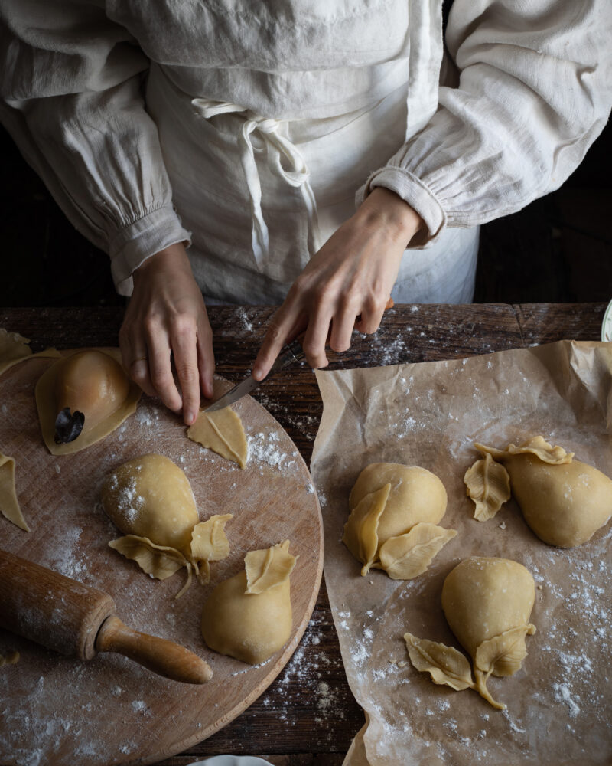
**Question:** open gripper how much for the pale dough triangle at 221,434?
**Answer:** 1.6 inches

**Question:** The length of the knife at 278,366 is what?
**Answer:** 8.0 inches

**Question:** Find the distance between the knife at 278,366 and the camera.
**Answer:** 35.5 inches

